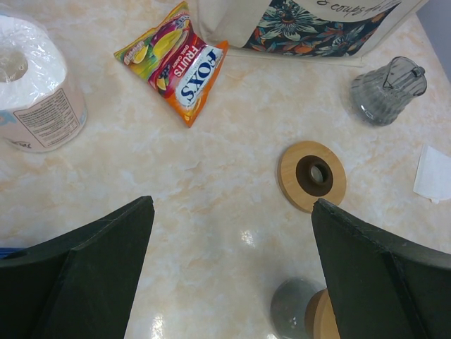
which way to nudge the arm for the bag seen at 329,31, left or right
right

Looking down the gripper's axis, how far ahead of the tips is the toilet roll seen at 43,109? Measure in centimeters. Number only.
13.8

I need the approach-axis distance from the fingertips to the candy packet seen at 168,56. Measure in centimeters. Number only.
28.3

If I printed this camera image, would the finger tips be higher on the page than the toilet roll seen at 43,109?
no

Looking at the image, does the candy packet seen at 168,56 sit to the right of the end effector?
no

